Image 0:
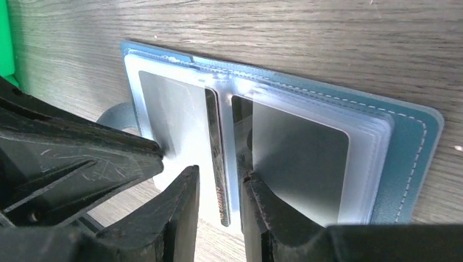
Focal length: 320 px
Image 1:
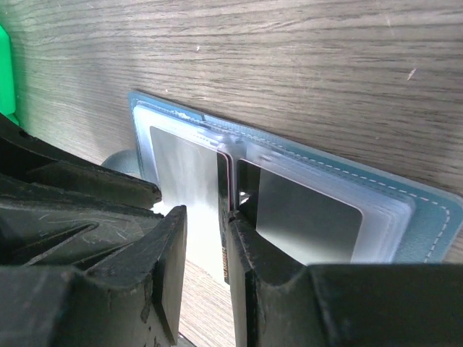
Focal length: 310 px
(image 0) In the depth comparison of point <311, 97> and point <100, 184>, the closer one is point <311, 97>.
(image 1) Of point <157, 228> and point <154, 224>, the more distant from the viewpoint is point <154, 224>.
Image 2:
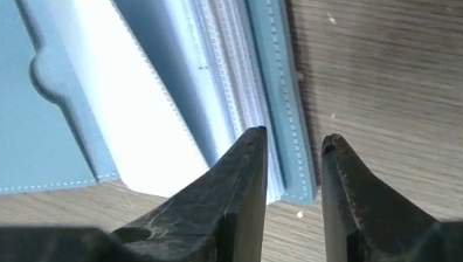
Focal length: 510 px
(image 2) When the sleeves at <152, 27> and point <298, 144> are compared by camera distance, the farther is point <298, 144>.
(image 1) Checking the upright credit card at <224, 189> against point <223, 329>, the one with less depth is the upright credit card at <224, 189>.
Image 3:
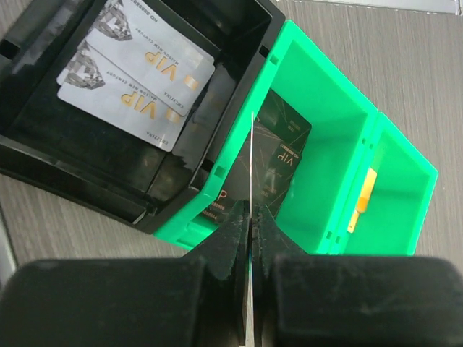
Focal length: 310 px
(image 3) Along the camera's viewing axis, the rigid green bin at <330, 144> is 28.9 centimetres out.
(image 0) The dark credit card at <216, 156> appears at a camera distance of 16.6 centimetres.
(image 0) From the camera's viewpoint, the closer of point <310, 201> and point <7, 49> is point <310, 201>.
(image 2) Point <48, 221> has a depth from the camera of 31.5 centimetres.
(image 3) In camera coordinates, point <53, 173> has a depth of 18.8 centimetres.
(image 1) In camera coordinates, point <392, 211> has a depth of 10.8 centimetres.
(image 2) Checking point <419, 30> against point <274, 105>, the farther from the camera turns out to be point <274, 105>.
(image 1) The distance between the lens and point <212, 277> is 21.2 centimetres.
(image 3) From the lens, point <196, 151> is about 20.9 centimetres away.
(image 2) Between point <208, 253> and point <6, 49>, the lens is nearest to point <208, 253>.
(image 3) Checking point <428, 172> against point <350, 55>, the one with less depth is point <428, 172>.
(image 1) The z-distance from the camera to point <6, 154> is 14.6 centimetres.
